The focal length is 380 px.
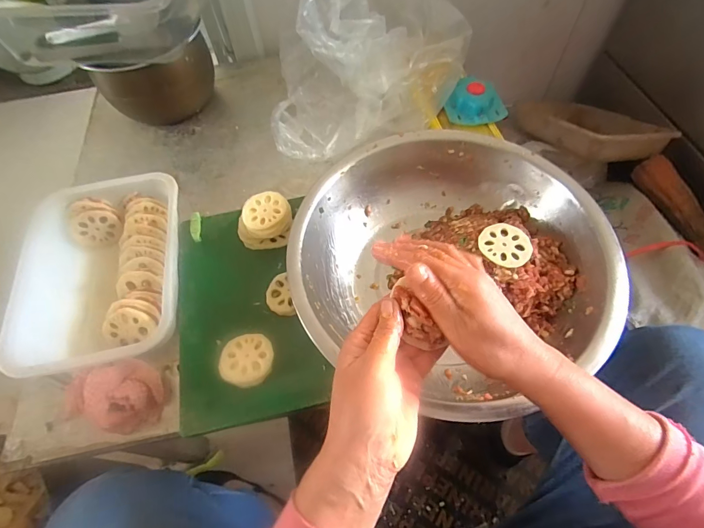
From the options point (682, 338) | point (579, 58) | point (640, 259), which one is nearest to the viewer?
point (682, 338)

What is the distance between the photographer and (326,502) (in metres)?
0.262

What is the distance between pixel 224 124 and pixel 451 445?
79.2 cm

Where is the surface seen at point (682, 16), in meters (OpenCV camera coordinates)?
(0.705, -0.528, 0.813)

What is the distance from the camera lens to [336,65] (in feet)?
1.970

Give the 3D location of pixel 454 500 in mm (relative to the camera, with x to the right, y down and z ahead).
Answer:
(204, 469, 758)

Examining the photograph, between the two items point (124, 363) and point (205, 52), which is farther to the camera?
point (205, 52)

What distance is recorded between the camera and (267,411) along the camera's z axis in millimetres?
458

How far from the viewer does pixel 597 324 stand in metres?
0.405

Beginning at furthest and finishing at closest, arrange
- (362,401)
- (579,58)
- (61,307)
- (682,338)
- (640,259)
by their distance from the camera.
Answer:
(579,58) → (640,259) → (61,307) → (682,338) → (362,401)

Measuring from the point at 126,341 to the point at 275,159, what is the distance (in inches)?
14.71

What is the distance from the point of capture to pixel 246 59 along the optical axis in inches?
33.16

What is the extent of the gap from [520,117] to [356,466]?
1.010 metres

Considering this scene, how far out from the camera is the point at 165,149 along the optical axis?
2.322 feet

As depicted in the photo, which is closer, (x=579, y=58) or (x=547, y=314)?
(x=547, y=314)

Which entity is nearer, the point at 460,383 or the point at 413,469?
the point at 460,383

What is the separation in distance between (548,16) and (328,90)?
607mm

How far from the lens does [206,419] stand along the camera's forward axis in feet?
1.490

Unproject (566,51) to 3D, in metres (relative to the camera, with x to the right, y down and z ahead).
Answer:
(0.553, -0.548, 0.981)

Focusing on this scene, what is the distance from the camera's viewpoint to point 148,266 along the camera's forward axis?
52.9cm

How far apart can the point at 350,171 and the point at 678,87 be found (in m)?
0.863

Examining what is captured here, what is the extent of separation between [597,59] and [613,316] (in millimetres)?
925

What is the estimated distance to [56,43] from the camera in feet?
1.947
